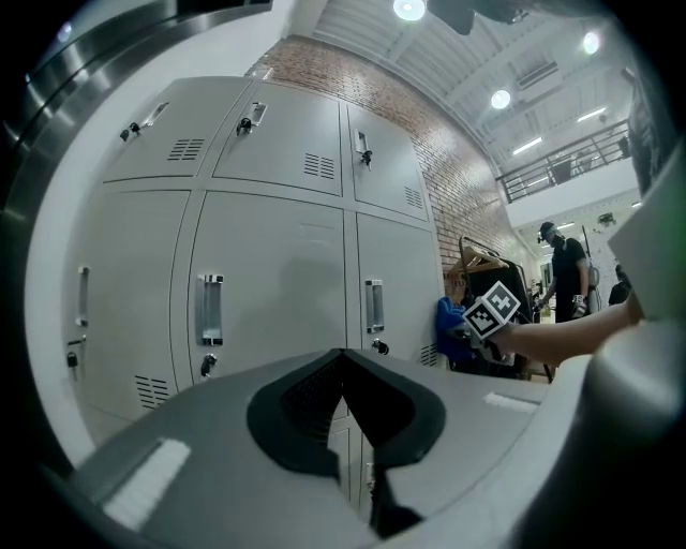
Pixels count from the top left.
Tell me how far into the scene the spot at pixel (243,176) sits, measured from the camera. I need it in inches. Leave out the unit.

9.9

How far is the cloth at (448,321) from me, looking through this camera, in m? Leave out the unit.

0.352

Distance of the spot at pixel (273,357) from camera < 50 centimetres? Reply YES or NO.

YES.

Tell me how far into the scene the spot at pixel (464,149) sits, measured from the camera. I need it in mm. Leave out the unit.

2347

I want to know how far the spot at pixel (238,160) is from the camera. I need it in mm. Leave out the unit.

249

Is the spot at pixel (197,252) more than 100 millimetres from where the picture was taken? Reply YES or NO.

YES.

